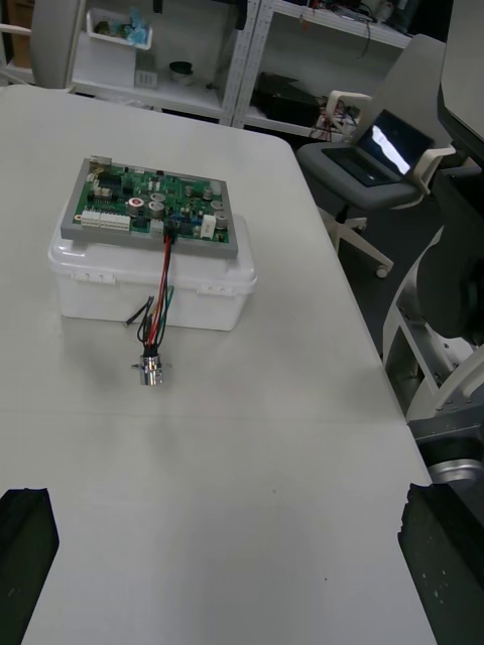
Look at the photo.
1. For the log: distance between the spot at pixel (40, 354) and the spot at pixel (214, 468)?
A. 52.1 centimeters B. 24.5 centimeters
B
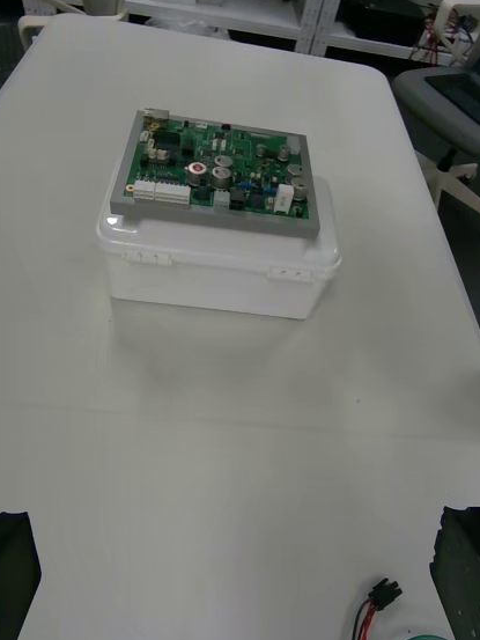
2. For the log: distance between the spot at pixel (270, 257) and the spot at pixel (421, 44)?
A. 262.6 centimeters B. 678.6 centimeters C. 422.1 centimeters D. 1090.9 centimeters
A
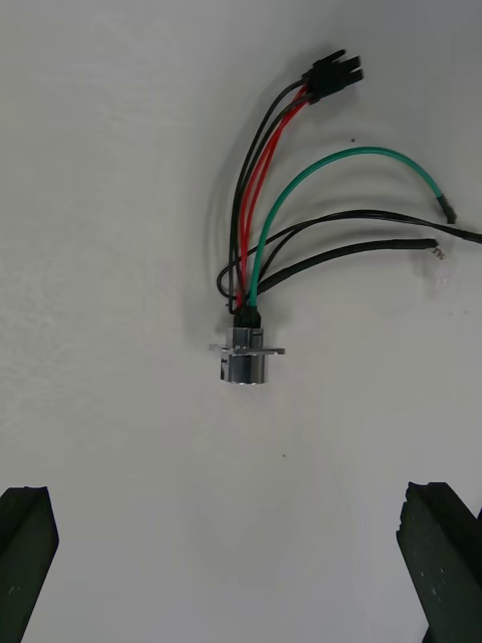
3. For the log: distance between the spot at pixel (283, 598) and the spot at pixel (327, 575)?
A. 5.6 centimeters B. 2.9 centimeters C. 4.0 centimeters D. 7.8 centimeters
C
